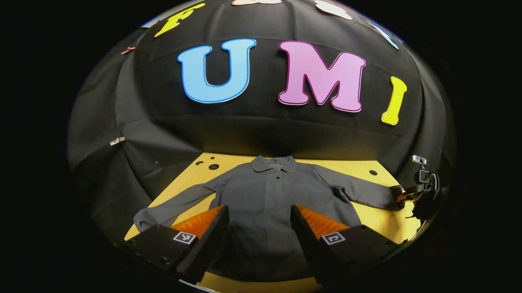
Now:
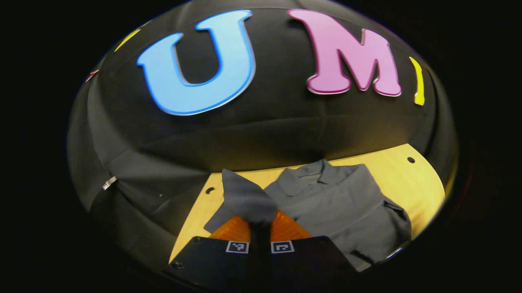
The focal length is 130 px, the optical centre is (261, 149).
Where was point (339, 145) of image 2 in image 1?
[301, 144]
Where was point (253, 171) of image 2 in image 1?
[235, 156]
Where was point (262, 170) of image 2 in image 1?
[243, 156]
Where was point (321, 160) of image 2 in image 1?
[289, 156]
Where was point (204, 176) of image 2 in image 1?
[197, 153]
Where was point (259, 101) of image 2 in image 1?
[247, 103]
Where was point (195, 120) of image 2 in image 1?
[205, 106]
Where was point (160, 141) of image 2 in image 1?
[174, 117]
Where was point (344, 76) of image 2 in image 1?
[305, 93]
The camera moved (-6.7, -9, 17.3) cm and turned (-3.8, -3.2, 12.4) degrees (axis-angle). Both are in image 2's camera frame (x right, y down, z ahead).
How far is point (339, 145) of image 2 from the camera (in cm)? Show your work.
Match in image 1: (301, 144)
Lens distortion: too large to triangulate
Depth ≈ 39.6 cm
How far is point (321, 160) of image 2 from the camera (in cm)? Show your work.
Match in image 1: (289, 156)
Lens distortion: too large to triangulate
Depth ≈ 46.5 cm
